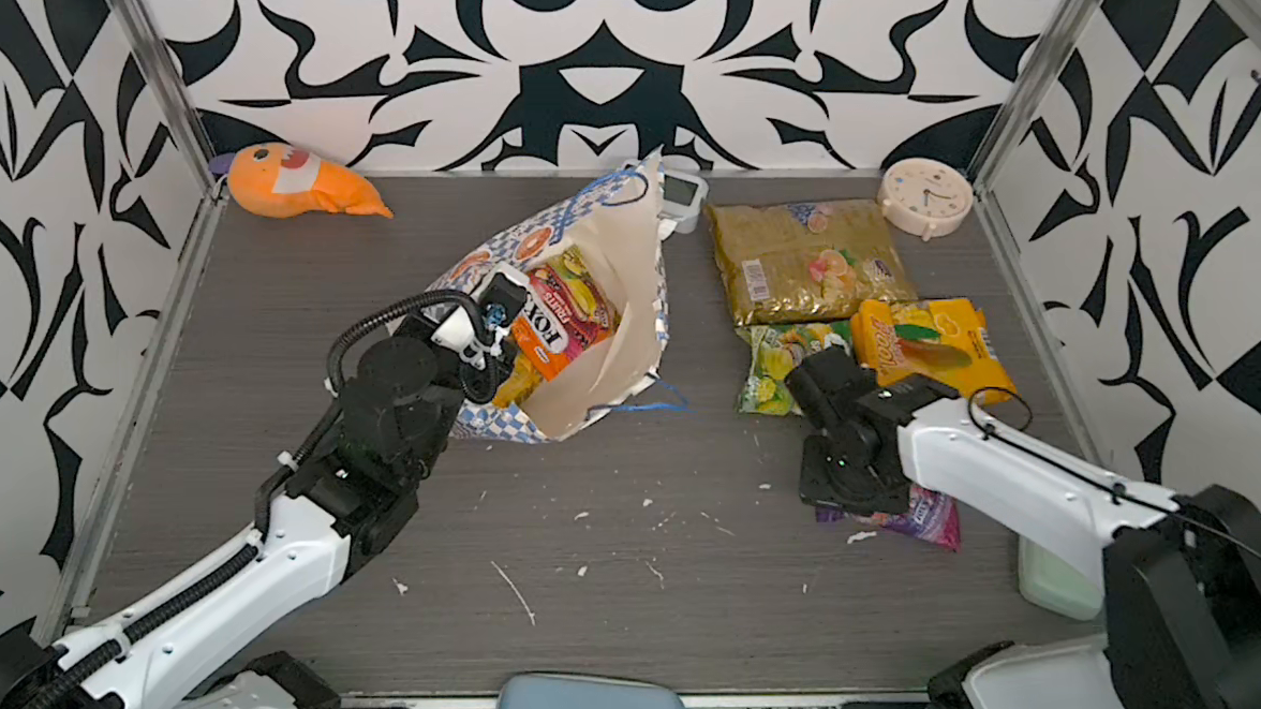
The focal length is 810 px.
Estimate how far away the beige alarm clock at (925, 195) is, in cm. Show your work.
Edge pixels: (893, 163), (957, 227)
True size ≈ 13.1 cm
Size in the image = √((957 - 893)² + (227 - 163)²) = 91 px
Distance from the camera = focal length × true size / size in the image = 810 × 13.1 / 91 = 116.6 cm
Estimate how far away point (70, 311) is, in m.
0.94
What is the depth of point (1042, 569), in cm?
82.3
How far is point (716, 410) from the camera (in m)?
0.99
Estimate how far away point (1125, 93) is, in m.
0.97
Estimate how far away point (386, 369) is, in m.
0.59
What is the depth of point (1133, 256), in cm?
95.4
